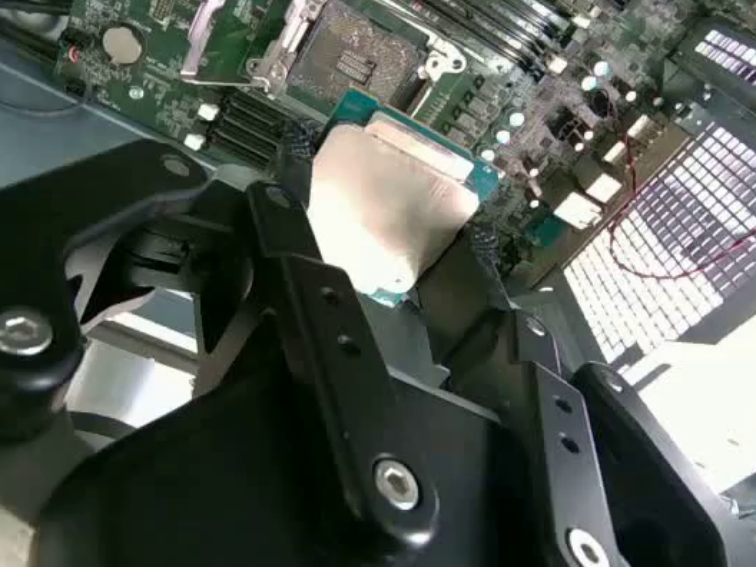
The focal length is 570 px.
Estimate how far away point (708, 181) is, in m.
0.27
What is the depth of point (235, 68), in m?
0.31
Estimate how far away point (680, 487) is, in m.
0.09
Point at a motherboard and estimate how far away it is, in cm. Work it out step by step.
Location: (520, 27)
Edges: (68, 87), (662, 87)
Span in pixels = 662 - 68 = 594 px
Physical span ≈ 32.6 cm
Distance from the camera = focal length · physical span / span in pixels = 570 · 32.6 / 594 = 31.3 cm
